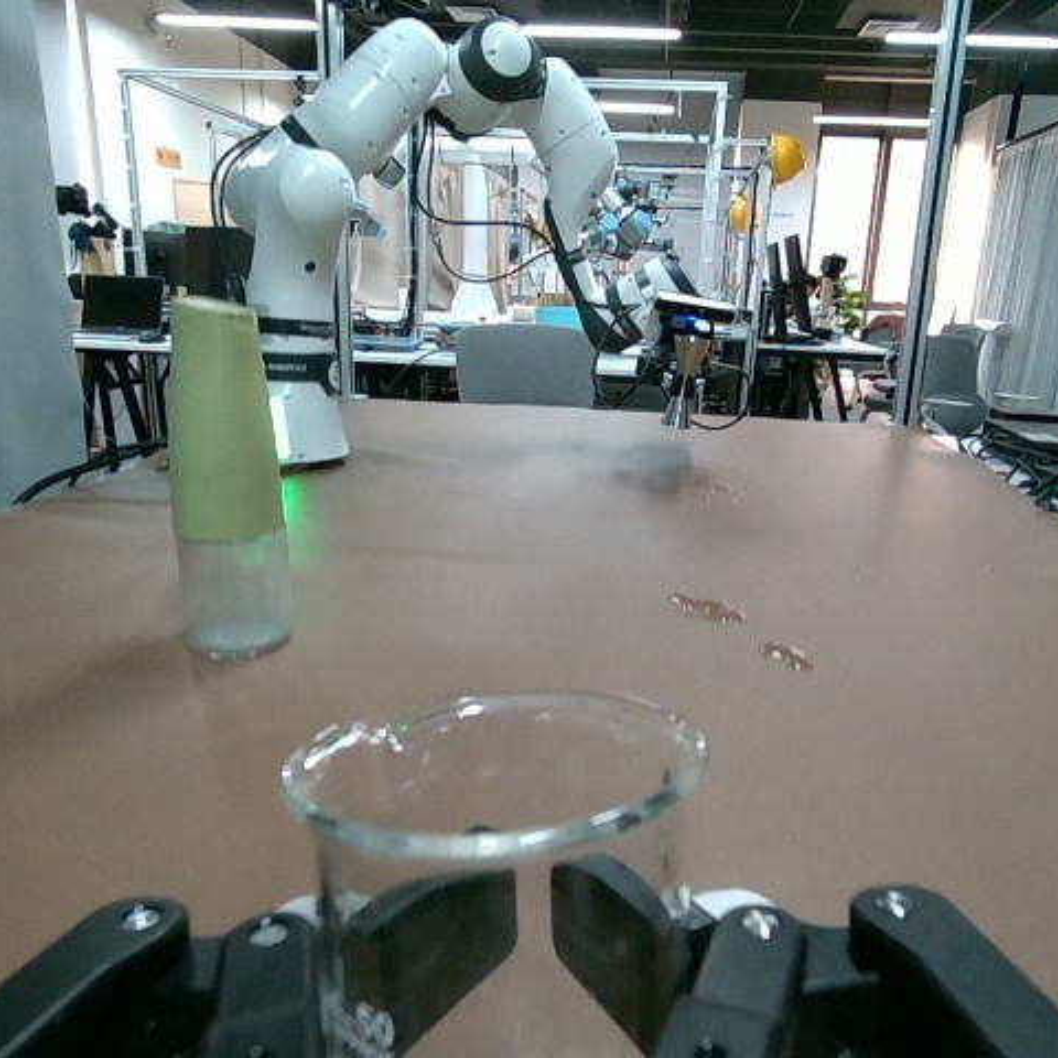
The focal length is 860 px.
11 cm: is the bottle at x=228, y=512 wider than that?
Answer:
no
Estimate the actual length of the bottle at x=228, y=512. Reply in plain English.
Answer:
The longest side of the bottle at x=228, y=512 is approximately 23.7 cm.
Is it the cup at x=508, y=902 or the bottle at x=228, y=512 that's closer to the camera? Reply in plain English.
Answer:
Of the cup at x=508, y=902 and the bottle at x=228, y=512, the one in front from the camera's view is the cup.
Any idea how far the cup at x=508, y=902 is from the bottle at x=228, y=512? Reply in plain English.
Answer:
Taking depth into account, the cup at x=508, y=902 and the bottle at x=228, y=512 are 51.3 cm apart.
